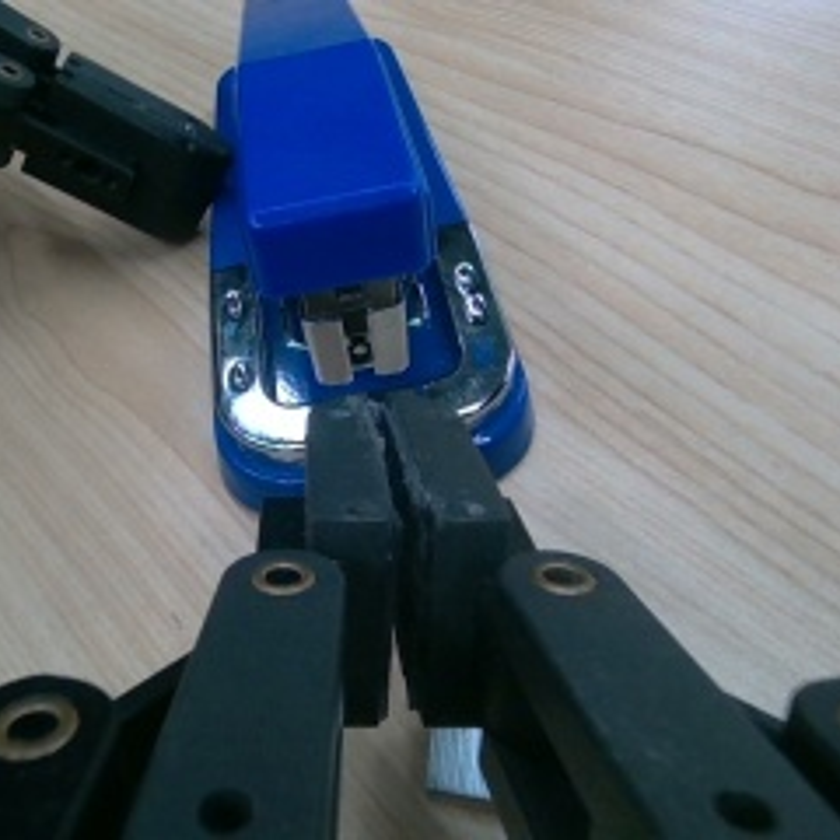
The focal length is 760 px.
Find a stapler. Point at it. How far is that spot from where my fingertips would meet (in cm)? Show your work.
Where the fingertips would meet: pixel (377, 463), depth ≈ 11.2 cm
Stapler: pixel (358, 309), depth ≈ 9.7 cm
Ahead = object depth − fingertip depth = 9.7 − 11.2 = -1.5 cm
Right of the fingertips ≈ -0.4 cm
Down from the fingertips ≈ -2.0 cm
Straight-line distance = √(ahead² + right² + down²) = √((-1.5)² + (-0.4)² + (-2.0)²) = 2.5 cm
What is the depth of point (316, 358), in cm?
10.7
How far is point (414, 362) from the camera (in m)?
0.133
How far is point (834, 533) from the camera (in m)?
0.122
